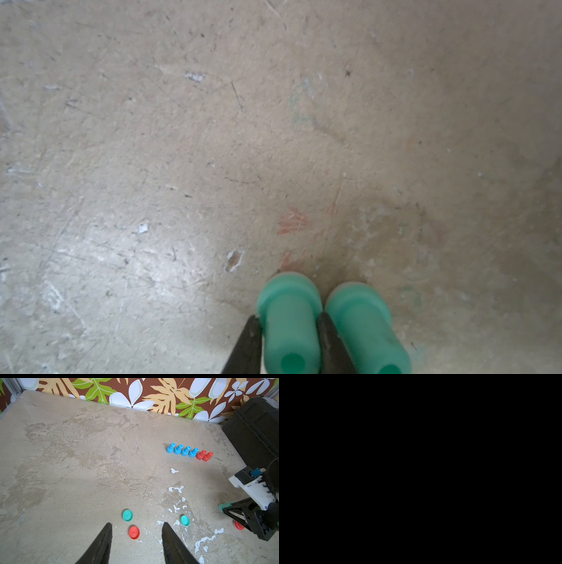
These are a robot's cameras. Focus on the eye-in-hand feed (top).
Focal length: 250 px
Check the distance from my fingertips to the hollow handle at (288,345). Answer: ~2.0cm
